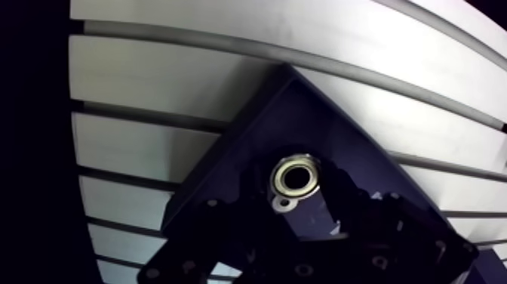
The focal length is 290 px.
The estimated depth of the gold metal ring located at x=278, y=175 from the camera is 0.172 m.
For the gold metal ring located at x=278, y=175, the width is 0.029 m.
